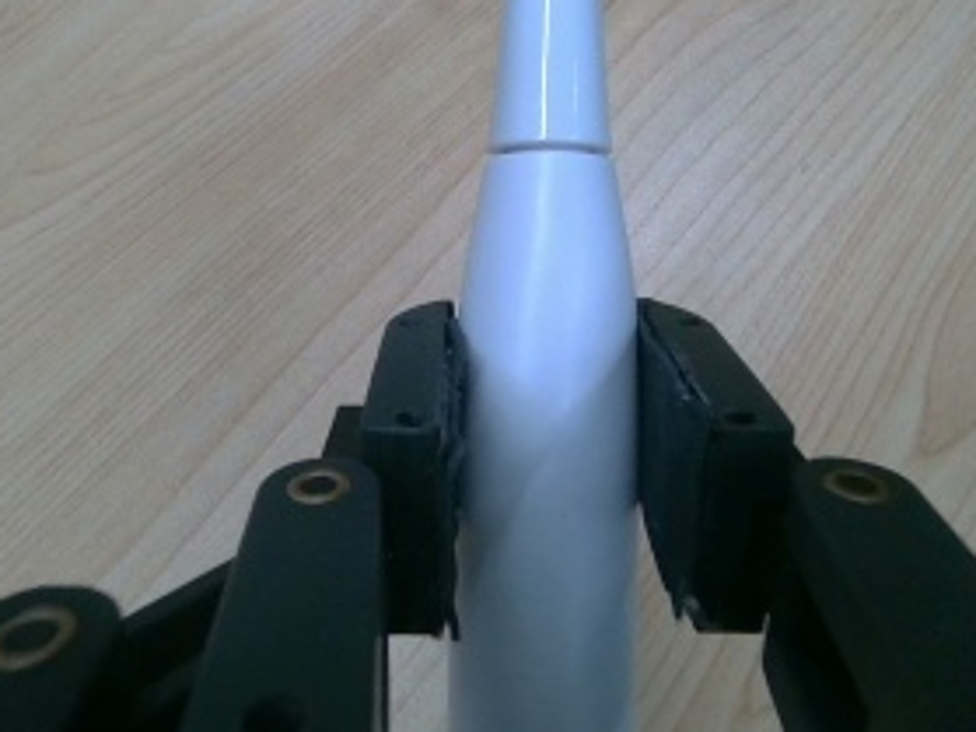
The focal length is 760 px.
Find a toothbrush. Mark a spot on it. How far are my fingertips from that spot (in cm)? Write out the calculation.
Where the fingertips would meet: at (530, 373), depth ~ 11.4 cm
Toothbrush: at (547, 306), depth ~ 9.0 cm
Ahead = object depth - fingertip depth = 9.0 - 11.4 = -2.4 cm
Right of the fingertips ~ 0.0 cm
Down from the fingertips ~ -0.9 cm
Straight-line distance = sqrt(ahead**2 + right**2 + down**2) = sqrt((-2.4)**2 + 0.0**2 + (-0.9)**2) = 2.6 cm
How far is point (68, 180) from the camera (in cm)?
22.1
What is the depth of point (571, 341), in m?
0.090
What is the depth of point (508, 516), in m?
0.091
